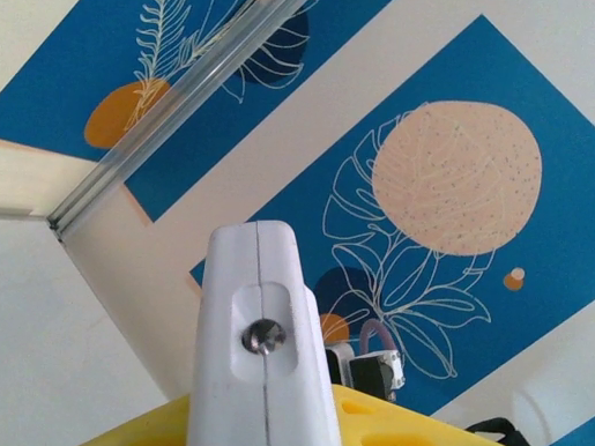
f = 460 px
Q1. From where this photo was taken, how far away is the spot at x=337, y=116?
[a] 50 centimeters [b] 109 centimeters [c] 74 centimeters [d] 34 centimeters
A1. c

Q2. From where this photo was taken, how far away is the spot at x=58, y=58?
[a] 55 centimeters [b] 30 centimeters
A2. a

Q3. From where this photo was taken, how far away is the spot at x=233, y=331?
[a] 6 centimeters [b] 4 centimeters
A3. a

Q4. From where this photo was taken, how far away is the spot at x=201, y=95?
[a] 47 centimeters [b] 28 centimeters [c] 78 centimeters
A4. c

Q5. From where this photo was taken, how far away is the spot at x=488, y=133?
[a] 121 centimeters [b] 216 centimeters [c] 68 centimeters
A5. c

